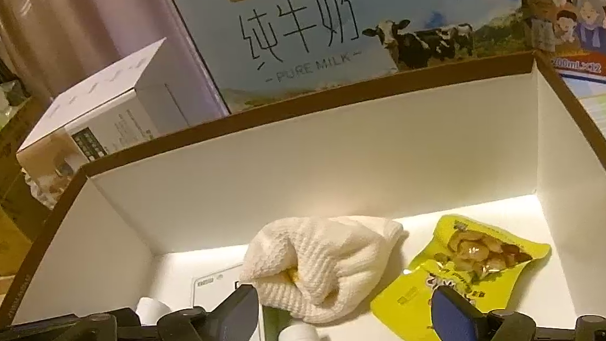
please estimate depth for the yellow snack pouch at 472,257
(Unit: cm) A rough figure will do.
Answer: 25 centimeters
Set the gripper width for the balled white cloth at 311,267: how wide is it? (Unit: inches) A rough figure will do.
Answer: 4 inches
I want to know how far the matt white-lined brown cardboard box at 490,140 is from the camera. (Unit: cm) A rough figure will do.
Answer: 25 centimeters
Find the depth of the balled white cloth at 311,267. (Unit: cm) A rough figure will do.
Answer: 24 centimeters
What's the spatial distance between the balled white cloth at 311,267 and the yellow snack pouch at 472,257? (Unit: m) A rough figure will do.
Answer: 0.10 meters
